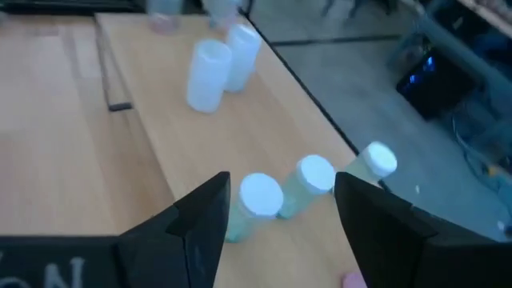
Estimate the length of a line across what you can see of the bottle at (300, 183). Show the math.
Actual span ≈ 2.5 cm
Edge pixels: (292, 172), (312, 201)
Span in the image = √((312 − 292)² + (201 − 172)²) = 35 px
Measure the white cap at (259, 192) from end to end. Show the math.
Actual span ≈ 2.7 cm
Edge pixels: (242, 179), (279, 209)
Span in the image = √((279 − 242)² + (209 − 179)²) = 48 px
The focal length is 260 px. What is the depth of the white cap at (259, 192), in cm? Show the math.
Distance from the camera = focal length × actual span ÷ span in the image = 260 × 2.7 ÷ 48 = 14.6 cm
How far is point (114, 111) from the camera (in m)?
0.390
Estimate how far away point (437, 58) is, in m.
2.289
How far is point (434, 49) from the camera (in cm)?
230.2
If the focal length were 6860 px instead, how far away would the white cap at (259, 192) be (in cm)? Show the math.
Distance from the camera = focal length × actual span ÷ span in the image = 6860 × 2.7 ÷ 48 = 385.9 cm
